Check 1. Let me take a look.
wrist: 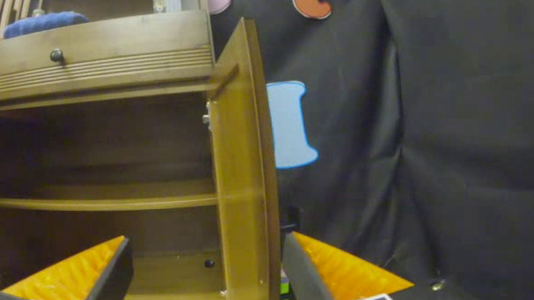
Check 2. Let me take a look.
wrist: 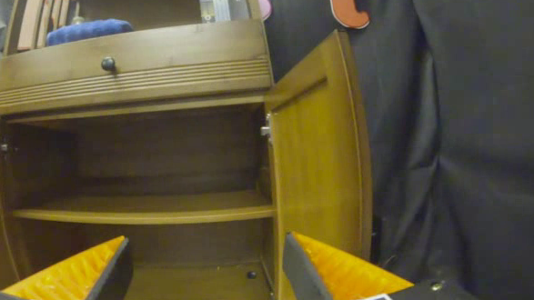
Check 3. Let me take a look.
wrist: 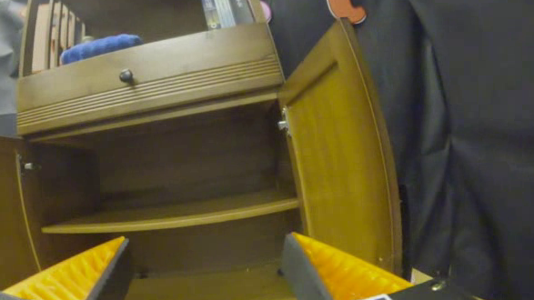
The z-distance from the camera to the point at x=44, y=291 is 74 millimetres.
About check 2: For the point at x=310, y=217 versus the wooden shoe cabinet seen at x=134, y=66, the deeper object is the wooden shoe cabinet seen at x=134, y=66.
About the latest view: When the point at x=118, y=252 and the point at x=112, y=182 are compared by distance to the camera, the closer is the point at x=118, y=252.
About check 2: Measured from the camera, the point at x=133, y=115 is 499 millimetres away.
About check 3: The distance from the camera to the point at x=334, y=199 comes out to 364 millimetres.
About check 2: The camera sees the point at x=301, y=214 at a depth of 371 millimetres.
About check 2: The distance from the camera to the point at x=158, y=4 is 790 millimetres.
